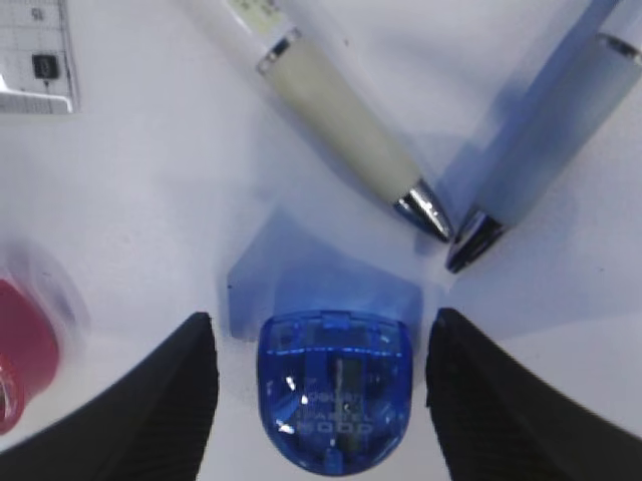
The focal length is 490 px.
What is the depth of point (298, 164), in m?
0.114
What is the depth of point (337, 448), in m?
0.118
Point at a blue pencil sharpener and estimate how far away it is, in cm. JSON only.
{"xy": [335, 386], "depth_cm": 11.4}
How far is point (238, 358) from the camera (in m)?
0.135
